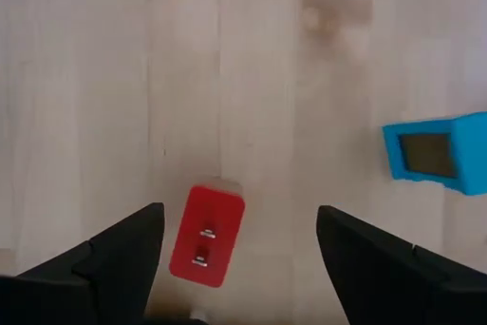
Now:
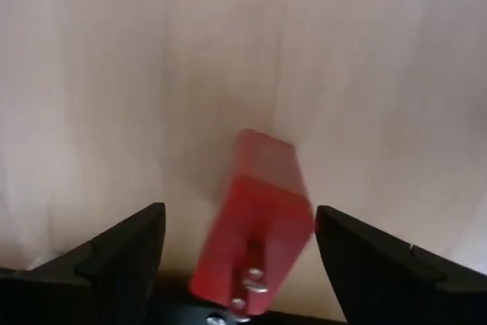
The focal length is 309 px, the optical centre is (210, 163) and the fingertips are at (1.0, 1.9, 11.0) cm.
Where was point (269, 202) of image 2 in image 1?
[215, 199]
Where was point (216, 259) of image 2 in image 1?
[186, 244]
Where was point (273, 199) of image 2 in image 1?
[218, 197]
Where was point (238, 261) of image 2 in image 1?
[199, 241]
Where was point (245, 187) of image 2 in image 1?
[200, 192]
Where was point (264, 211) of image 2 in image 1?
[213, 207]
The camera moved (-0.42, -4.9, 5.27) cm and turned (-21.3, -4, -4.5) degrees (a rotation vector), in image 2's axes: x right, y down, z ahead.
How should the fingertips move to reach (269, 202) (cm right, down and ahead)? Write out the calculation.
Match in image 1: (215, 199)
Lens distortion: small
Corrected for the turn = (215, 199) rotated by (21.3, 4, 4.5) degrees = (239, 83)
Disparity in y = 83 - 202 = -119 px
Pixels from centre = 83 - 163 = -80 px
Depth = (focal length * move down - pixels from centre * move ahead) / disparity = (309 * (-4.9) - (-80) * 5.27) / (-119) = (-1514.1 - (-421.6)) / (-119) = -1092.5 / (-119) = 9.2 cm
Right of the camera = (x - centre x) * depth / focal length = (269 - 210) * 9.2 / 309 = 1.8 cm
Down from the camera = (y - centre y) * depth / focal length = (202 - 163) * 9.2 / 309 = 1.2 cm
Offset = (right, down, depth) - fingertips = (1.8, 1.2, 9.2) - (1.0, 1.9, 11.0) = (0.8, -0.7, -1.8) cm
If I closed now, would that point be between the fingertips? maybe
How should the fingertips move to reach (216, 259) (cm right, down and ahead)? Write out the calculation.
Match in image 1: (186, 244)
Lens distortion: small
Corrected for the turn = (186, 244) rotated by (21.3, 4, 4.5) degrees = (207, 126)
Disparity in y = 126 - 259 = -133 px
Pixels from centre = 126 - 163 = -37 px
Depth = (focal length * move down - pixels from centre * move ahead) / disparity = (309 * (-4.9) - (-37) * 5.27) / (-133) = (-1514.1 - (-194.99)) / (-133) = -1319.11 / (-133) = 9.9 cm
Right of the camera = (x - centre x) * depth / focal length = (216 - 210) * 9.9 / 309 = 0.2 cm
Down from the camera = (y - centre y) * depth / focal length = (259 - 163) * 9.9 / 309 = 3.1 cm
Offset = (right, down, depth) - fingertips = (0.2, 3.1, 9.9) - (1.0, 1.9, 11.0) = (-0.8, 1.2, -1.1) cm
If I closed now, would that point be between the fingertips? yes
